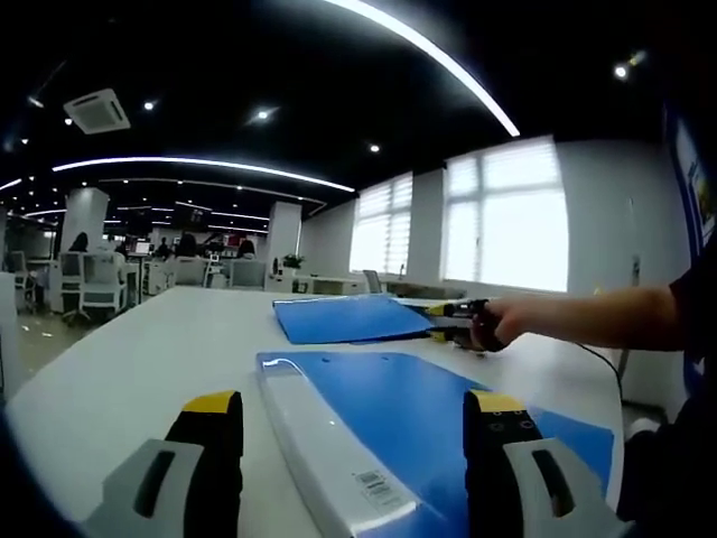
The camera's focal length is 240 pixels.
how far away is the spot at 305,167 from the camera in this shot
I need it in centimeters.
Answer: 397.4 centimeters
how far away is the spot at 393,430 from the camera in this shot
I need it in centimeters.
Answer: 13.8 centimeters
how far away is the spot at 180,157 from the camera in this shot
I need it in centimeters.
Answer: 278.1 centimeters
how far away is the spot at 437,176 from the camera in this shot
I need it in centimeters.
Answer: 306.9 centimeters
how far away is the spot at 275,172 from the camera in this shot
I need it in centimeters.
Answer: 373.2 centimeters
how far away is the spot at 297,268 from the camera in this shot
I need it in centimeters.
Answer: 398.7 centimeters
